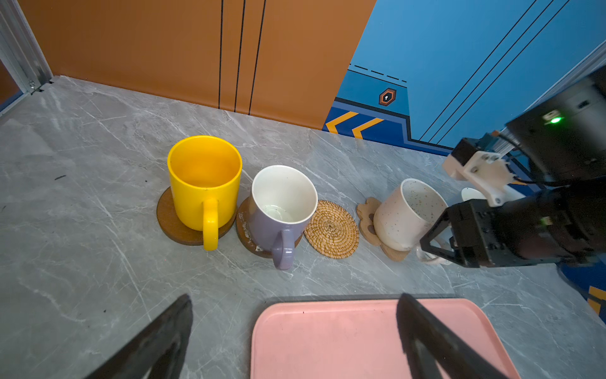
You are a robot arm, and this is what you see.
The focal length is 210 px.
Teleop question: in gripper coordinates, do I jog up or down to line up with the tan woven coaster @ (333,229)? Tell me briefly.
It's down in the gripper's frame.
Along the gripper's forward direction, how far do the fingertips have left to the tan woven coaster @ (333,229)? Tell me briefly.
The tan woven coaster @ (333,229) is 0.240 m ahead.
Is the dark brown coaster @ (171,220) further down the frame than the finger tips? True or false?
False.
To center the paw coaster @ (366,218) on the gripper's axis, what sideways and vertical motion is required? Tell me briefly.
It's 0.142 m right and 0.149 m down.
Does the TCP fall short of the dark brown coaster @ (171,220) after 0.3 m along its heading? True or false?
false
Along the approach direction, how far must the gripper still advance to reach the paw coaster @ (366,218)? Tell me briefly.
Roughly 0.277 m ahead of the tips.
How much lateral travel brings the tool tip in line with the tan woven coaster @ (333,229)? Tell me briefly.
My estimate is 0.071 m right.
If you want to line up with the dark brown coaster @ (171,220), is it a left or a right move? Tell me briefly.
Should be left.
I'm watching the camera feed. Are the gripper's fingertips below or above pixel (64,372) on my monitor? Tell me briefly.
In the 2D image, the gripper's fingertips are above pixel (64,372).
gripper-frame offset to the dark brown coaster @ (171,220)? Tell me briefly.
Move 0.168 m left, 0.083 m down and 0.183 m forward.
